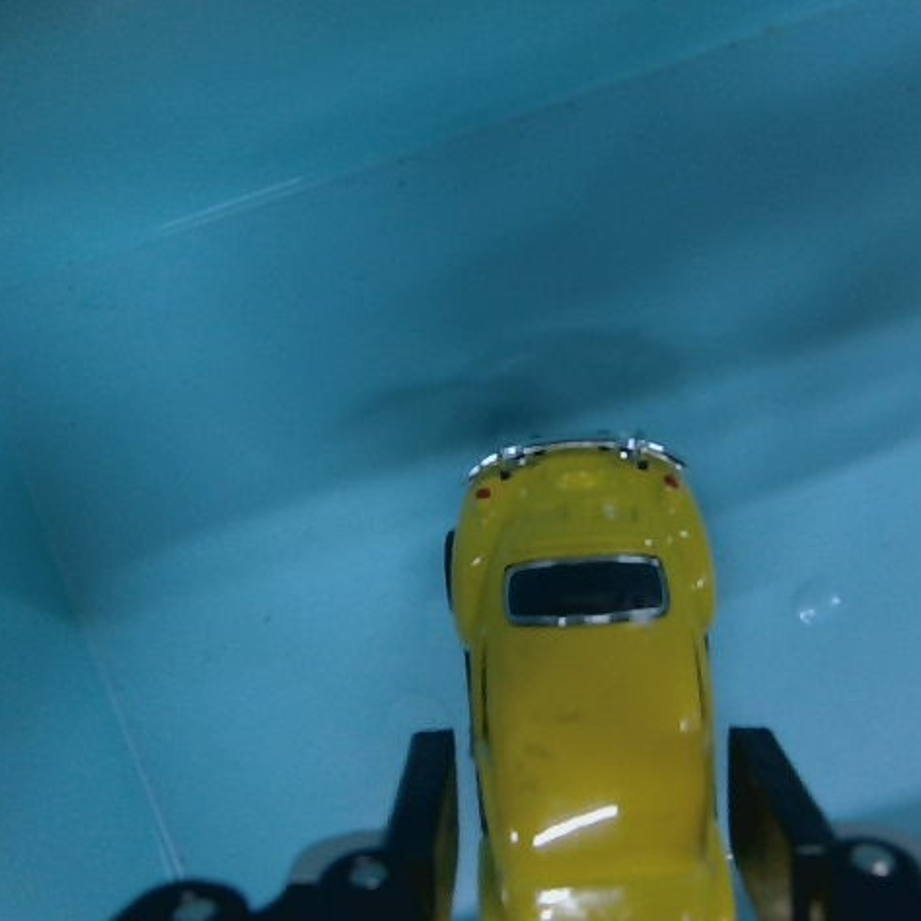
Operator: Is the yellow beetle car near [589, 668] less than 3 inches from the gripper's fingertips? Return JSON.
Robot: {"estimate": true}
